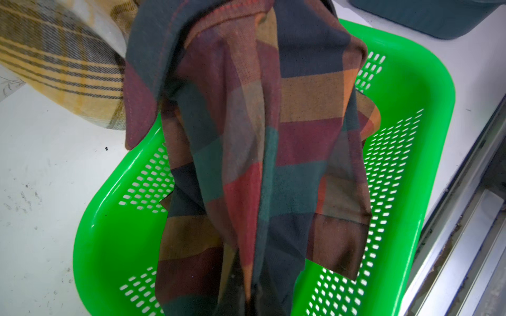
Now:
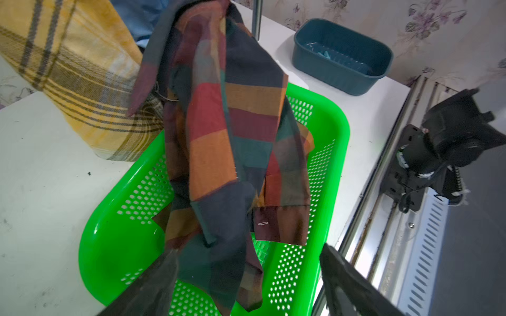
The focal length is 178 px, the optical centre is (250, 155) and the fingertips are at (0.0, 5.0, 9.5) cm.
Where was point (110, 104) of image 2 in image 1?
[70, 57]
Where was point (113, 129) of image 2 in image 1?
[92, 95]
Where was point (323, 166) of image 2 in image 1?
[397, 155]
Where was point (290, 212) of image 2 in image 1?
[336, 227]
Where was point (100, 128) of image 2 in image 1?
[71, 93]
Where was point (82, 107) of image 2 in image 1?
[22, 58]
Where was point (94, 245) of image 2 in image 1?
[90, 243]
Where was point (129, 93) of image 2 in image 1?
[96, 37]
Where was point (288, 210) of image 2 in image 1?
[334, 223]
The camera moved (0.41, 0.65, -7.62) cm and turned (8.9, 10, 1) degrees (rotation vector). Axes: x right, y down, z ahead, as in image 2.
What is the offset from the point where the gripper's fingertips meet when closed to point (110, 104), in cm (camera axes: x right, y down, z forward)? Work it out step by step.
In image 1: (70, 57)
Lens distortion: small
With the camera's turn undone = (70, 57) rotated by (-8.9, -10, -1) degrees = (11, 77)
Parallax in x = 11 - 110 = -99 px
Pixels from centre = 11 - 250 = -239 px
Depth = (focal length × move right - pixels from centre × move ahead) / parallax = (178 × 0.41 - (-239) × (-7.62)) / (-99) = (72.98 - 1821.18) / (-99) = -1748.2 / (-99) = 17.7 cm
Right of the camera ≈ -14.0 cm
Down from the camera ≈ -4.8 cm
From the fingertips = (right, down, depth) - fingertips = (-14.0, -4.8, 17.7) - (0.0, 5.0, 9.5) = (-14.0, -9.8, 8.2) cm
Would the fingertips close on that exact spot? no
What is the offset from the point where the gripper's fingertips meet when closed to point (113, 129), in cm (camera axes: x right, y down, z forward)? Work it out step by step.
In image 1: (92, 95)
Lens distortion: small
With the camera's turn undone = (92, 95) rotated by (-8.9, -10, -1) degrees = (34, 119)
Parallax in x = 34 - 113 = -79 px
Pixels from centre = 34 - 250 = -216 px
Depth = (focal length × move right - pixels from centre × move ahead) / parallax = (178 × 0.41 - (-216) × (-7.62)) / (-79) = (72.98 - 1645.92) / (-79) = -1572.94 / (-79) = 19.9 cm
Right of the camera ≈ -15.3 cm
Down from the camera ≈ -2.7 cm
From the fingertips = (right, down, depth) - fingertips = (-15.3, -2.7, 19.9) - (0.0, 5.0, 9.5) = (-15.3, -7.7, 10.4) cm
Would the fingertips close on that exact spot? no
